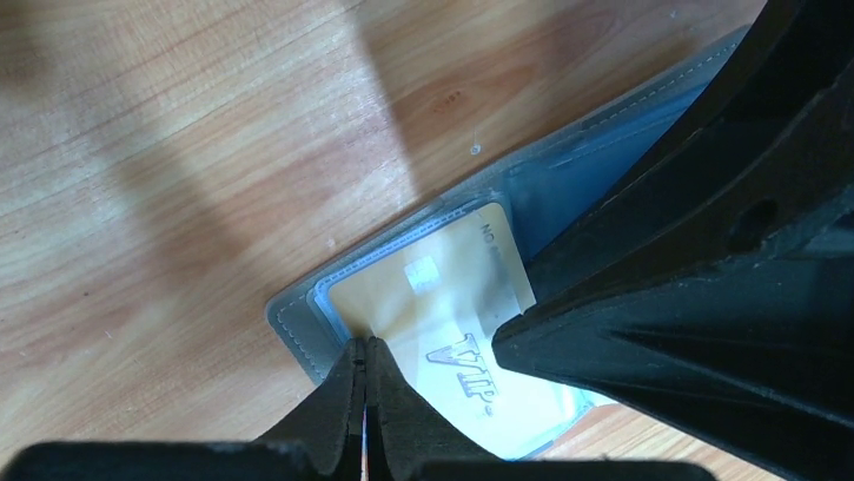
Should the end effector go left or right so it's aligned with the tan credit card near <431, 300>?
Right.

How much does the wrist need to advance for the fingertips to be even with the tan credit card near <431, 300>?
Roughly 0.9 cm.

